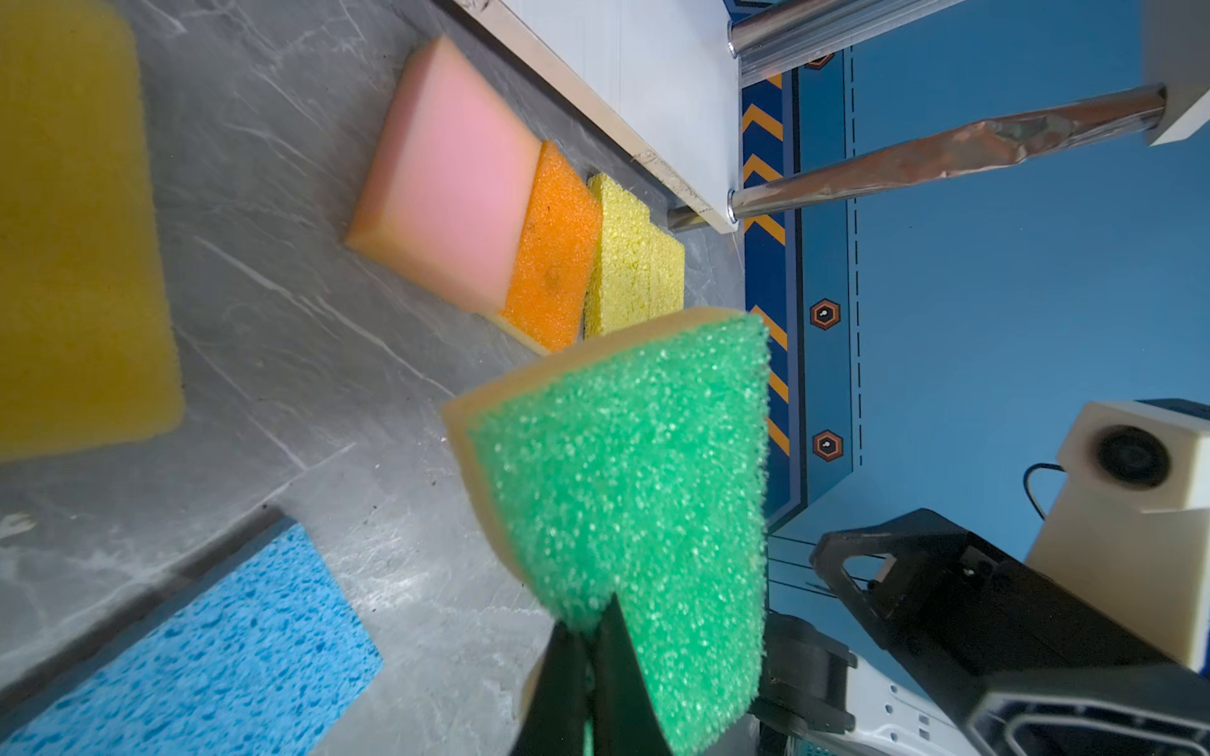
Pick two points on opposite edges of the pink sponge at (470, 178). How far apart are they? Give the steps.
Real span ≈ 7.5 cm
Opposite edges: (377, 147), (528, 198)
Span in the image = √((528 - 377)² + (198 - 147)²) = 159 px
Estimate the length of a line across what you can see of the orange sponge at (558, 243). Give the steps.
Real span ≈ 11.4 cm
Opposite edges: (535, 342), (576, 173)
Span in the image = √((576 - 535)² + (342 - 173)²) = 174 px
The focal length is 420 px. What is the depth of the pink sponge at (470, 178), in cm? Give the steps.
Distance = focal length · real span / span in the image = 420 · 7.5 / 159 = 19.8 cm
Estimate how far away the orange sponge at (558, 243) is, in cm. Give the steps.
Distance = focal length · real span / span in the image = 420 · 11.4 / 174 = 27.5 cm
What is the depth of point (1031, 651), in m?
0.168
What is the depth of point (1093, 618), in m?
0.156
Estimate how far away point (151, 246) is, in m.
0.120
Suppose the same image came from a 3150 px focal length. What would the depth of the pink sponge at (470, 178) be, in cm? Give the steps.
Distance = focal length · real span / span in the image = 3150 · 7.5 / 159 = 148.6 cm
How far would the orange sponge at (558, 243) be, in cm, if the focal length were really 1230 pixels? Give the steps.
Distance = focal length · real span / span in the image = 1230 · 11.4 / 174 = 80.6 cm
